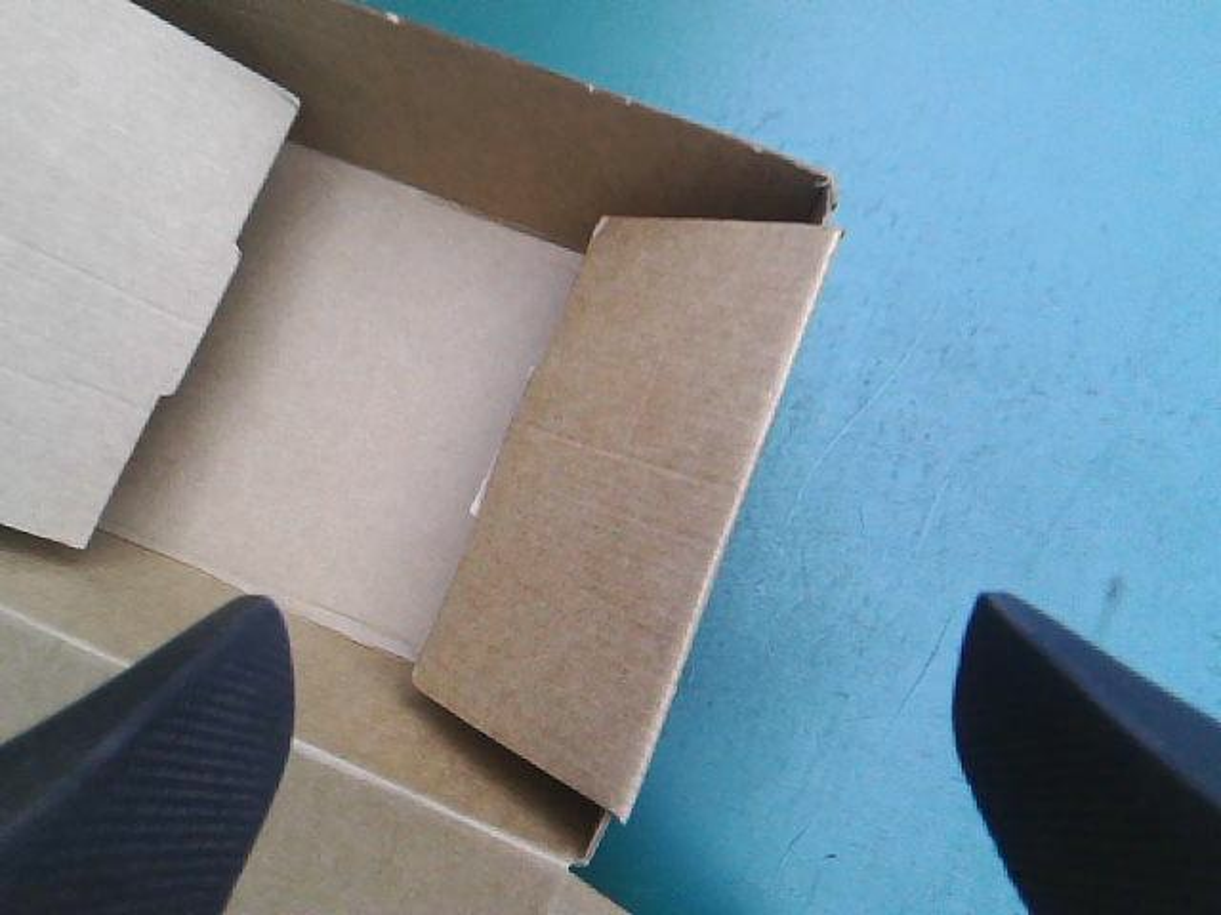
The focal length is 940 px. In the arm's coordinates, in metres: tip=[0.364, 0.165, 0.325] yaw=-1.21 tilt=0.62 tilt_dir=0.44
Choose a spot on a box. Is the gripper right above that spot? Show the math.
Box: at (481, 229)
Going straight down, the gripper lands at: (636, 659)
Offset right in the image ≈ -0.069 m
Offset up in the image ≈ 0.169 m
Image right, in the arm's axes = (cos(yaw), sin(yaw)) = (cos(-1.21), sin(-1.21)) = (0.353, -0.936)
Image up, in the arm's axes = (-sin(yaw), cos(yaw)) = (0.936, 0.353)
Move = offset right * image right + offset up * image up = -0.069 * (0.353, -0.936) + 0.169 * (0.936, 0.353) = (0.134, 0.124) m
Goal = tip + move = (0.364, 0.165) + (0.134, 0.124) = (0.498, 0.289) m
Length of the move = sqrt(0.134^2 + 0.124^2) = 0.183 m
Lined up (within 0.02 m)? 0.183 >= 0.02, so no
